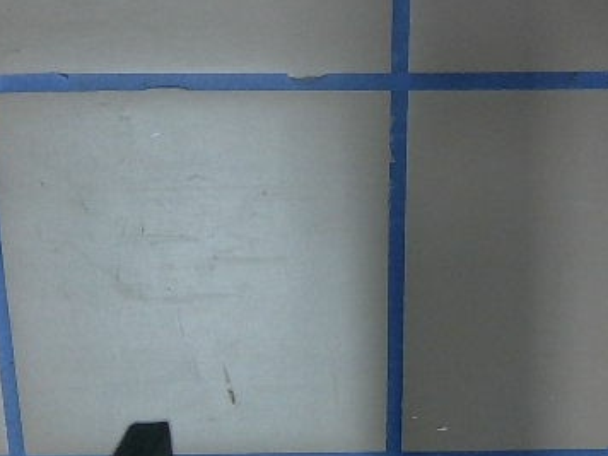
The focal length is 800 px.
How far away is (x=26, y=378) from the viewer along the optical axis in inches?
19.79

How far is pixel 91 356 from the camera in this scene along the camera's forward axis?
49.7 cm

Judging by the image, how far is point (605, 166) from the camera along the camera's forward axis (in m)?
0.46

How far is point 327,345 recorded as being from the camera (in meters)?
0.49

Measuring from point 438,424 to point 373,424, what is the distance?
41 mm

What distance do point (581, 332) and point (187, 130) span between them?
266 millimetres

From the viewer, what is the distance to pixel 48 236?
1.578ft

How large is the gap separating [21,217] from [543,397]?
1.098 ft

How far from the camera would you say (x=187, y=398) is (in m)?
0.50

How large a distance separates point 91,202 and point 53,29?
9.8 centimetres

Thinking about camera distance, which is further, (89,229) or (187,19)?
(89,229)

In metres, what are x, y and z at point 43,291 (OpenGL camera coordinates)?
(-0.155, -0.038, -0.489)

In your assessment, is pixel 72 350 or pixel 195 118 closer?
pixel 195 118

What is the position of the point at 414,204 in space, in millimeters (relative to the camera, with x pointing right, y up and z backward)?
(65, 14, -467)

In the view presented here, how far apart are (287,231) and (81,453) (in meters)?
0.20

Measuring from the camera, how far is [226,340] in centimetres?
49.1

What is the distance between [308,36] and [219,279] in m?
0.15

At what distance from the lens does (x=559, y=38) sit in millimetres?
442

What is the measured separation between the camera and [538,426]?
0.50 meters

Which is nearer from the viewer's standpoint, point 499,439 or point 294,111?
point 294,111

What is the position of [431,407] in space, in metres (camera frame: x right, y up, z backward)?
(0.080, -0.113, -0.496)
